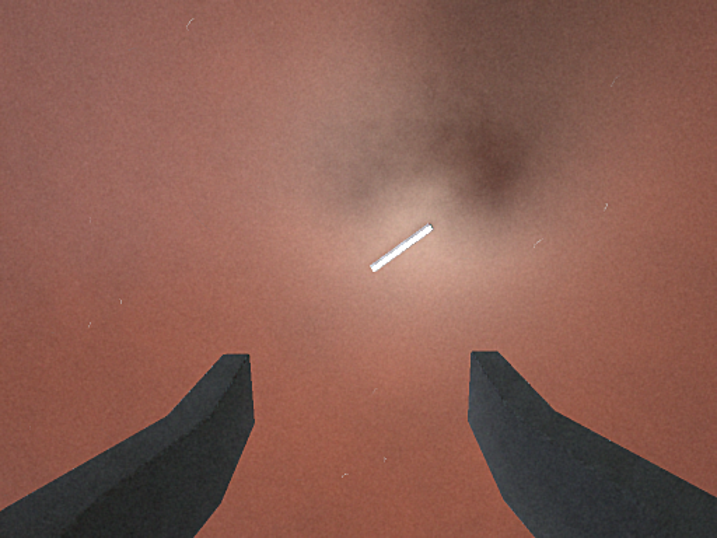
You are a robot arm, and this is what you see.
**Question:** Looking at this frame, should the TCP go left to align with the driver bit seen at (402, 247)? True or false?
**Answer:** False

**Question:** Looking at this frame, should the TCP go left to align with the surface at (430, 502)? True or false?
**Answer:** False

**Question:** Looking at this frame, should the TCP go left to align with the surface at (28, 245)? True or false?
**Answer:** True

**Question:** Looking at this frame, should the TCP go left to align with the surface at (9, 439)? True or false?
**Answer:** True

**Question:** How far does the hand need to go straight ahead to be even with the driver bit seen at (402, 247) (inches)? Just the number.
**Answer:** 4.4

